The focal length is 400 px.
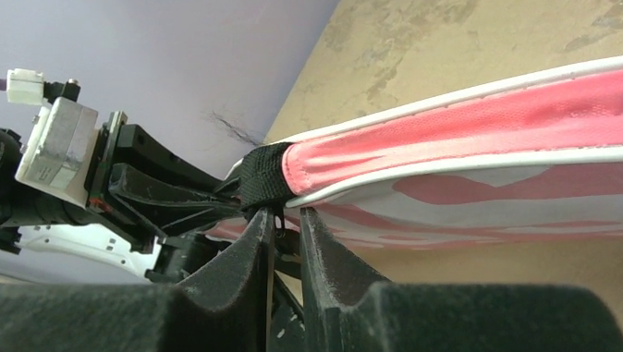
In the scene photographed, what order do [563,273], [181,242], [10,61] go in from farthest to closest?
[10,61] > [181,242] > [563,273]

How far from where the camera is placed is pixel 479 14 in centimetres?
47.7

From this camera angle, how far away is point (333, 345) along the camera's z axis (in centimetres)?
5.2

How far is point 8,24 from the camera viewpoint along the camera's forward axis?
0.621 metres

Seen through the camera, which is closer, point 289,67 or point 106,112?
point 106,112

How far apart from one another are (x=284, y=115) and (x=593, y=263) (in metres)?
0.607

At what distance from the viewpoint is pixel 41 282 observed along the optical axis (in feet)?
2.478

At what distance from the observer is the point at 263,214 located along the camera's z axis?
13.1 centimetres

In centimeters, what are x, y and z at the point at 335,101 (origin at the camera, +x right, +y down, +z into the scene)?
(3.7, -12.3, 66.0)

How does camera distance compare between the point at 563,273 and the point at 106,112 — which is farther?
the point at 106,112

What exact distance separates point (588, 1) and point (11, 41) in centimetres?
79.2

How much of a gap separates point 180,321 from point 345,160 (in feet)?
0.321

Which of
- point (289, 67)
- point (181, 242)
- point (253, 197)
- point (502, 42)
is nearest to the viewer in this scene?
point (253, 197)

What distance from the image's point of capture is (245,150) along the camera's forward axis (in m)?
0.860

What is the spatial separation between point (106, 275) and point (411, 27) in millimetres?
744

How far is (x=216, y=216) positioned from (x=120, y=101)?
0.506m

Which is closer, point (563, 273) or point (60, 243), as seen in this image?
point (563, 273)

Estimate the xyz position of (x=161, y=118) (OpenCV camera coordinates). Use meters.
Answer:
(-0.294, -0.112, 0.766)

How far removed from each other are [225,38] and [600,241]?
27.26 inches

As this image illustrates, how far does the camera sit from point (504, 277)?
0.329 metres

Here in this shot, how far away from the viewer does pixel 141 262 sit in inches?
20.67

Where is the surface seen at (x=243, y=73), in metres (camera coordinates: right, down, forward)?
(-0.140, -0.209, 0.812)

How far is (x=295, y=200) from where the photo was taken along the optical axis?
14.4 centimetres
